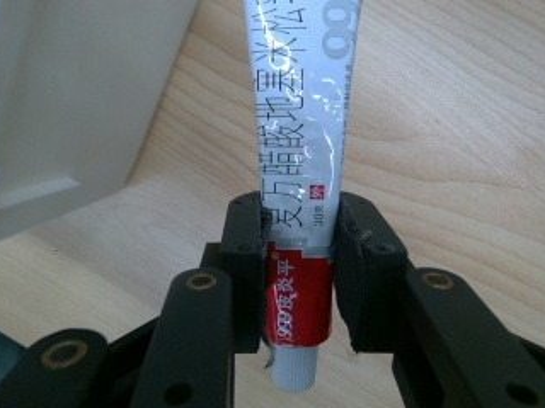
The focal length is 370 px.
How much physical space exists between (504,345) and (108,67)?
0.15 m

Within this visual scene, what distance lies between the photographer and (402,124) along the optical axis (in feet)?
0.63

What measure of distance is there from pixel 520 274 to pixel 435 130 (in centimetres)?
9.3

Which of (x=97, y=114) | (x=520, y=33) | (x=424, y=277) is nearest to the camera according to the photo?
(x=424, y=277)

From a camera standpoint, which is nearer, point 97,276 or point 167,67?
point 167,67

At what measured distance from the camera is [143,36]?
0.15m

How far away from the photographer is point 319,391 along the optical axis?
0.23 m

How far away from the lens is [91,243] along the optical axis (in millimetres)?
227

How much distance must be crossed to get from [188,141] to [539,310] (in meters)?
0.22

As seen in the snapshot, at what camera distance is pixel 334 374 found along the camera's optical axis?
0.748 ft

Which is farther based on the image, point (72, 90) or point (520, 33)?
point (520, 33)

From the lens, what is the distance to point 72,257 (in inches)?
9.07

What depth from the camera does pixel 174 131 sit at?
0.21 meters

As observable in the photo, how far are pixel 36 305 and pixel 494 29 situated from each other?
1.019 ft

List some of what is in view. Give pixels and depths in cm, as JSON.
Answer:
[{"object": "tube", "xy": [300, 128], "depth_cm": 8.8}]

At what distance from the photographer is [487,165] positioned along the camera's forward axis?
19.2 cm

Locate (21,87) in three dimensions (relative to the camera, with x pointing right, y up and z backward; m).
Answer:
(-0.070, 0.033, -0.102)

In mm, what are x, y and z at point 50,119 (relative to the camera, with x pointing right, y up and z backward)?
(-74, 28, -121)
